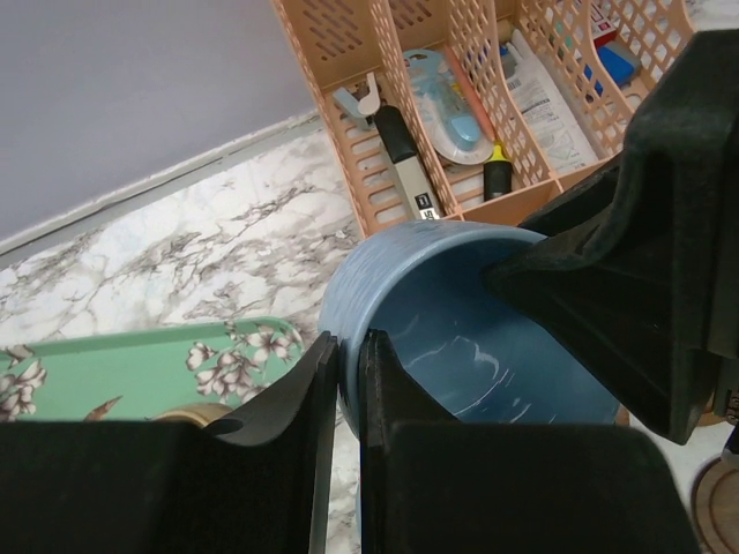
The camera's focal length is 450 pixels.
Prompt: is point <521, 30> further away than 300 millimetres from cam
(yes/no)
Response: Yes.

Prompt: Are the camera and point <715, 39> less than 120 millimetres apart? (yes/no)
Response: Yes.

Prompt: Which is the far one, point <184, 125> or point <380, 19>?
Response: point <184, 125>

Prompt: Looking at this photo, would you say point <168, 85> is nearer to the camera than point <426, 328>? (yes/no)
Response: No.

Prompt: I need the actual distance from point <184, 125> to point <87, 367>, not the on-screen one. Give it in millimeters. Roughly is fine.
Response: 292

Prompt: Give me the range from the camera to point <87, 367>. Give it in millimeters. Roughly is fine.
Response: 487

